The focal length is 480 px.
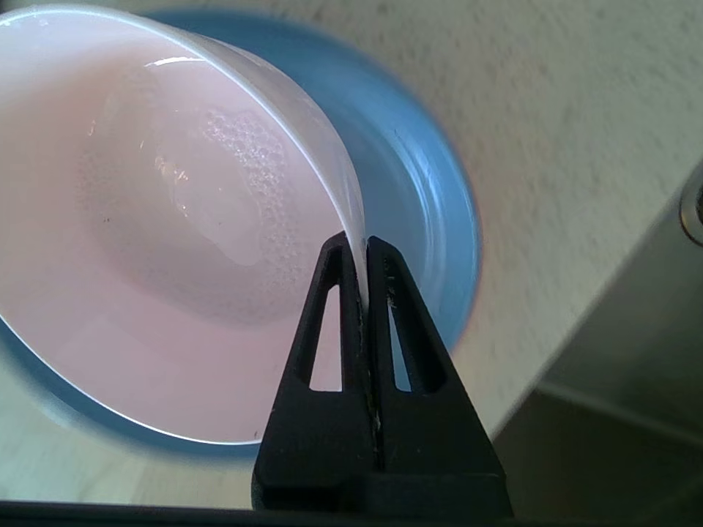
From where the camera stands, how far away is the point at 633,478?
0.608 metres

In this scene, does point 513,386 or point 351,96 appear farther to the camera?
point 513,386

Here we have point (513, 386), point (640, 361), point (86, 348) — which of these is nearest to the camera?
point (86, 348)

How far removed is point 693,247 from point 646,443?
0.254m

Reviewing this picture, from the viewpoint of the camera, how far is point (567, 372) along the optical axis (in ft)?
1.833

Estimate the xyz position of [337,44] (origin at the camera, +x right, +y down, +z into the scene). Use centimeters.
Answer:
(-0.5, -7.8, 17.1)

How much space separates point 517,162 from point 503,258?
0.045 meters

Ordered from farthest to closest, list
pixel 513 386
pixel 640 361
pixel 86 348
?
pixel 640 361 > pixel 513 386 > pixel 86 348

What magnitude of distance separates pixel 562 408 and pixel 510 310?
0.394m

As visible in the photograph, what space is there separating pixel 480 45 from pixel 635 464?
610 millimetres

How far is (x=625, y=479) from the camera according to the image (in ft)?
1.987

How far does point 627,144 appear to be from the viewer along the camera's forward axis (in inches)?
8.50

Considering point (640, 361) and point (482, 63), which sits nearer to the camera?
point (482, 63)

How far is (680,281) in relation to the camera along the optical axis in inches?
20.64

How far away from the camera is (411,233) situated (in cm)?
20.8

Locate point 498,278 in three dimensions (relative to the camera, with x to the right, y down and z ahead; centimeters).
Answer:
(6.9, 0.7, 23.4)

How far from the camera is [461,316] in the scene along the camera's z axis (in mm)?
211

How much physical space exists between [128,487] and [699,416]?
0.648 m

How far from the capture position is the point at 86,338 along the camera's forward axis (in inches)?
6.52

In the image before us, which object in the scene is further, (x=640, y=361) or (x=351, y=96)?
(x=640, y=361)

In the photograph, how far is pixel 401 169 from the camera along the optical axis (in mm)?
198

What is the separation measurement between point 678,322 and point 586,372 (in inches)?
4.28

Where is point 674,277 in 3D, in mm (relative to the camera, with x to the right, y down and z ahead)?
(332, 14, 520)
